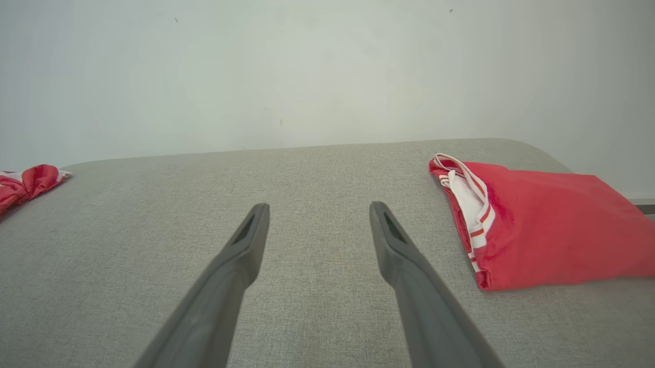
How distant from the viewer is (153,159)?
50.2cm

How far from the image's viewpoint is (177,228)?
30.1 cm

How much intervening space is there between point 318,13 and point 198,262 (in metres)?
0.523

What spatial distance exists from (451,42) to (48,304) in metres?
0.740

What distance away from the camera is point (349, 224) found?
0.920 feet

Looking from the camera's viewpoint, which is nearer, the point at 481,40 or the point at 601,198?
the point at 601,198

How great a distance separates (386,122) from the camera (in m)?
0.616

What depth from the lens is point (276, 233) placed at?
0.917ft

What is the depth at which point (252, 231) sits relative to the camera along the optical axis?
9.4cm

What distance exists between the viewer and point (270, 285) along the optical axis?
23.1cm

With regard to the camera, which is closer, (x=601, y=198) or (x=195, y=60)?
(x=601, y=198)

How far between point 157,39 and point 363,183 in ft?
1.945

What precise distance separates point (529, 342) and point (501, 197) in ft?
0.449

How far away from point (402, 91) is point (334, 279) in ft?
1.638

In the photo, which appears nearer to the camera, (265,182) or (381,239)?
(381,239)

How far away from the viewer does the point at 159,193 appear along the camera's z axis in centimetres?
36.9

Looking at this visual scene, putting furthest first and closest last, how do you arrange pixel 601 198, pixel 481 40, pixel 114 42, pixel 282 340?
pixel 114 42 > pixel 481 40 > pixel 601 198 > pixel 282 340

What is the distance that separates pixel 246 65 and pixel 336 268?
53.7cm

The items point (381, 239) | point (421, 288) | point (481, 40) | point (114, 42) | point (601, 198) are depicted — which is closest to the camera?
point (421, 288)

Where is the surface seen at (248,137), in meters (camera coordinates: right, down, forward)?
(-0.210, -0.173, 0.667)

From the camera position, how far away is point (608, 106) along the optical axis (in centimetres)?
54.0

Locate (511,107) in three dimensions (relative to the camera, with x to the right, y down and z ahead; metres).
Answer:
(0.423, -0.220, 0.568)

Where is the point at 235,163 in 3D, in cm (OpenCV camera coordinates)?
(-16.2, -6.8, 43.9)
